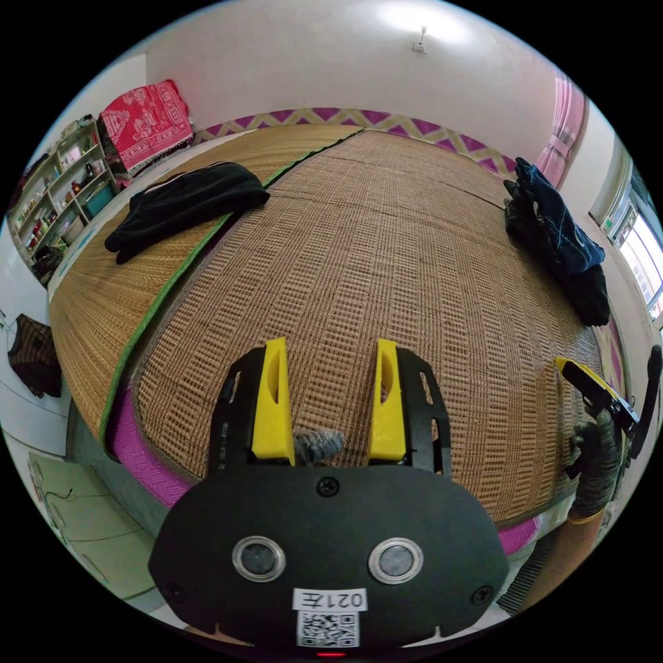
Prompt: How far back from the lens is the spot at (404, 254)? Answer in a sentence.
Response: The image puts the spot at (404, 254) at a depth of 0.259 m.

Prompt: How far back from the lens is the spot at (249, 207)? Answer in a sentence.
Response: The image puts the spot at (249, 207) at a depth of 0.286 m.

Prompt: How far back from the lens is the spot at (184, 226)? Answer in a sentence.
Response: The image puts the spot at (184, 226) at a depth of 0.259 m.

